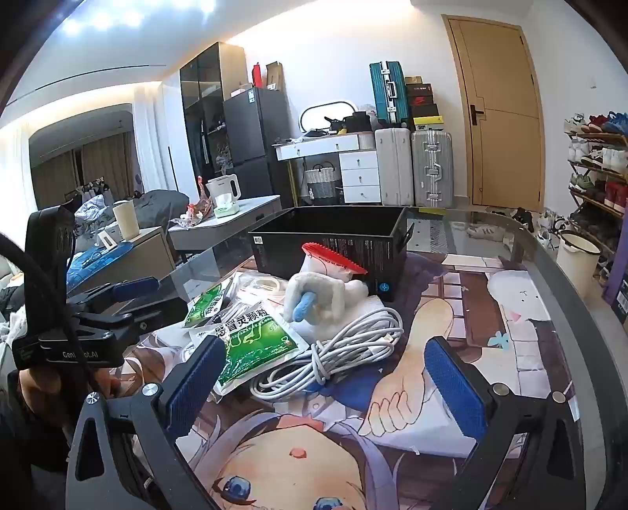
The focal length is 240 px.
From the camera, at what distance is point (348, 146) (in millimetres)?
1920

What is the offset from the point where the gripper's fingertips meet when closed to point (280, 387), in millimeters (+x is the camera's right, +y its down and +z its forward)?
(-34, 49, 34)

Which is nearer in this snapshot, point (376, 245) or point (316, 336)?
point (316, 336)

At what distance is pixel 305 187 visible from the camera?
98.19 inches

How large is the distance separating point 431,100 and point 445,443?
2.31m

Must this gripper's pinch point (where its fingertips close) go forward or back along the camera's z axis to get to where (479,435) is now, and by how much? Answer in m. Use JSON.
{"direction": "back", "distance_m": 0.078}

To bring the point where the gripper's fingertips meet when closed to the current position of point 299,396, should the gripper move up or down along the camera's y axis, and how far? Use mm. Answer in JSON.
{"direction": "down", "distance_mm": 57}

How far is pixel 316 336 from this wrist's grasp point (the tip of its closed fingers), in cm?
6.9

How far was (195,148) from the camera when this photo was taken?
8.375 feet

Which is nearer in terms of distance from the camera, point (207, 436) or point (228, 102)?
point (207, 436)

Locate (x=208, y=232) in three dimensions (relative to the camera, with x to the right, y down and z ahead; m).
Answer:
(-0.619, -0.207, 1.158)

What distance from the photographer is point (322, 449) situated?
0.12 metres

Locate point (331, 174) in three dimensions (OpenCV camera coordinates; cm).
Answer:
(5.1, -92.8, 217.6)

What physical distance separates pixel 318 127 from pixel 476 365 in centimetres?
265.4

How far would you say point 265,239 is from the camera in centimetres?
28.2

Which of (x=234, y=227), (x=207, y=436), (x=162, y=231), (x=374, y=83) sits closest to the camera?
(x=207, y=436)

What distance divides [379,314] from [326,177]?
2.21 m

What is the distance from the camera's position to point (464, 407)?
65 mm

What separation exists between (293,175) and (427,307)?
2.57 meters

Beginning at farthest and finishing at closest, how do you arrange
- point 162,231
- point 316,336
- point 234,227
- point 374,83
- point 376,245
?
point 374,83 → point 234,227 → point 162,231 → point 376,245 → point 316,336

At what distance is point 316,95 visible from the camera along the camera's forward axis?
83.37 inches

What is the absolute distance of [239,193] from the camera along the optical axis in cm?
144.3

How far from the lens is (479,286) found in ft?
0.82

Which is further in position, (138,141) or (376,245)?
(138,141)

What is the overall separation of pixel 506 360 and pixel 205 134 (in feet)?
10.98

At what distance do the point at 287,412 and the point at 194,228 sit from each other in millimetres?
1302

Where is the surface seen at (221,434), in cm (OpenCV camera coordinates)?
(-7.5, 11.7, 13.2)
